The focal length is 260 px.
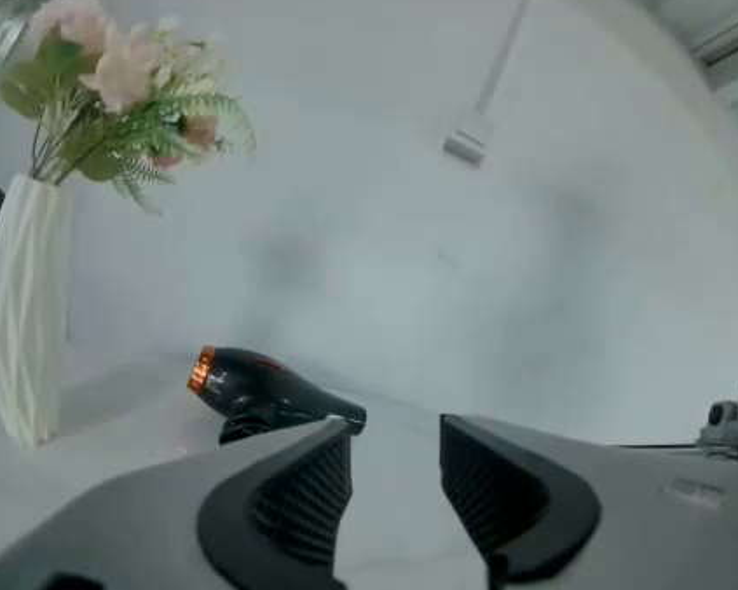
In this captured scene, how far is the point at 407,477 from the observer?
325 millimetres

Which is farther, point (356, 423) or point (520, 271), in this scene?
point (520, 271)

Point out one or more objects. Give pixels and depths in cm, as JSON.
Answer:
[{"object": "small box", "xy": [464, 145], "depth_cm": 47.6}]

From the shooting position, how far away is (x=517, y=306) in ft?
1.777

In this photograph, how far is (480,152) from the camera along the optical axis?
474 mm

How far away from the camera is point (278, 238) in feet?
1.774

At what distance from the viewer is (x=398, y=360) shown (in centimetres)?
55.6

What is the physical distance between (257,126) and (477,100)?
50.8cm

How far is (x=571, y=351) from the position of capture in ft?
1.801

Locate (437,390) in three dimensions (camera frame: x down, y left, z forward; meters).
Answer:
(0.215, -0.151, 0.559)

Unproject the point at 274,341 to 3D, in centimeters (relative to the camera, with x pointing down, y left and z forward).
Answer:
(10.1, 20.7, 55.8)

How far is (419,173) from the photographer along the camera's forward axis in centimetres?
52.2

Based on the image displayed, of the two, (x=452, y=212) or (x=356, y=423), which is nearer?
(x=356, y=423)

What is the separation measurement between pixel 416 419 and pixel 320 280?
1.156ft

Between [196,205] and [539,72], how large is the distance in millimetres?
920

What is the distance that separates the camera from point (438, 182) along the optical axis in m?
0.522

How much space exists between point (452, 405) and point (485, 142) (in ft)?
1.912
